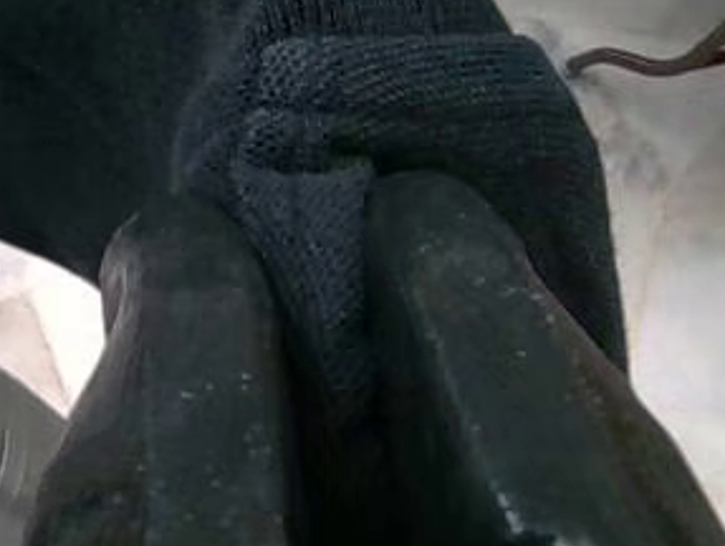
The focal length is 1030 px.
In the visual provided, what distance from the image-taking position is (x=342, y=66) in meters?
0.091

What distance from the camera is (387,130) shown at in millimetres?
91

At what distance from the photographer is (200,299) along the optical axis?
7.2cm

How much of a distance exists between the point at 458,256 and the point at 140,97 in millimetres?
71

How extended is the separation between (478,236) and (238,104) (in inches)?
1.01

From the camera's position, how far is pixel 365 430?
0.245 feet

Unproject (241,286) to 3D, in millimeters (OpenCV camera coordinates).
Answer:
(-9, 1, 74)

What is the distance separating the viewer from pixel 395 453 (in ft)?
0.234

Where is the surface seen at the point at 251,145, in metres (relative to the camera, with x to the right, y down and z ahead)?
(-0.010, -0.011, 0.087)

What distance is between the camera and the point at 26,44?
143 millimetres

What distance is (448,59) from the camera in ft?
0.318

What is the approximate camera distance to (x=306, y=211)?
84 mm

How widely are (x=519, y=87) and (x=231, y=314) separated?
0.141ft

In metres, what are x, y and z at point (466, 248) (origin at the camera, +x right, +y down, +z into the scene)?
(0.007, -0.002, 0.078)

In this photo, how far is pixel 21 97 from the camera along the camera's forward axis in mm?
155

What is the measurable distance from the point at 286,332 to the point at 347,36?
1.29 inches
